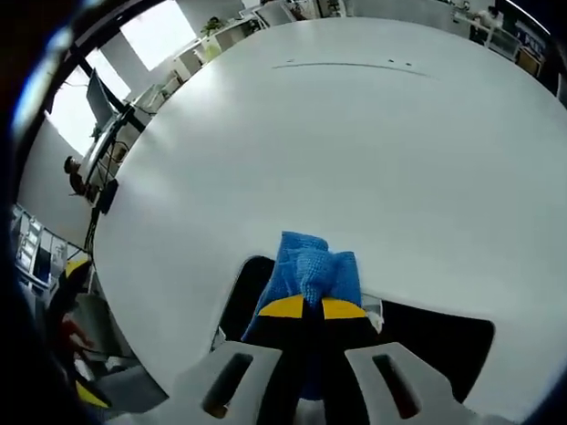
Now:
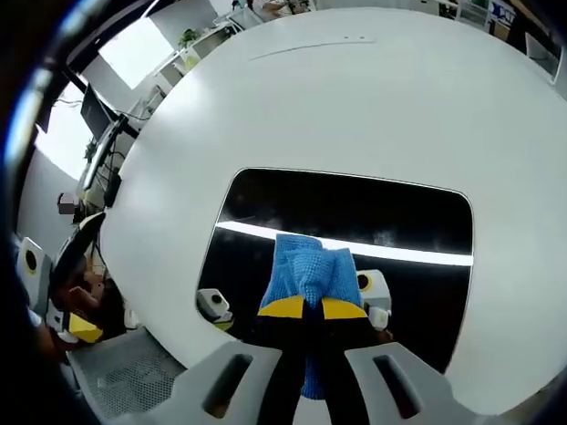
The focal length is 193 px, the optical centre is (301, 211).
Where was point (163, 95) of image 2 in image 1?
[180, 81]
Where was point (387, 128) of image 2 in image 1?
[439, 229]
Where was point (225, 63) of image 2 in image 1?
[243, 67]
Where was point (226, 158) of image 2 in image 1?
[232, 224]
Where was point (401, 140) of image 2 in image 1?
[450, 251]
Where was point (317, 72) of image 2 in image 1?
[358, 111]
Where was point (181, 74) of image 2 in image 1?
[201, 62]
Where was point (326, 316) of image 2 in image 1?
on the gripper
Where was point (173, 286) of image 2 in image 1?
[173, 350]
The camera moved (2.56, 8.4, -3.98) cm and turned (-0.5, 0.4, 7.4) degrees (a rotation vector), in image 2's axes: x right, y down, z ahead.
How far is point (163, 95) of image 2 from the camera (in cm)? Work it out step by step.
Same point in image 1: (180, 81)
Lens distortion: too large to triangulate
Depth ~ 292.9 cm
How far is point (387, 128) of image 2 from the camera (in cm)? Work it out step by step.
Same point in image 1: (439, 229)
Lens distortion: too large to triangulate
Depth ~ 16.9 cm
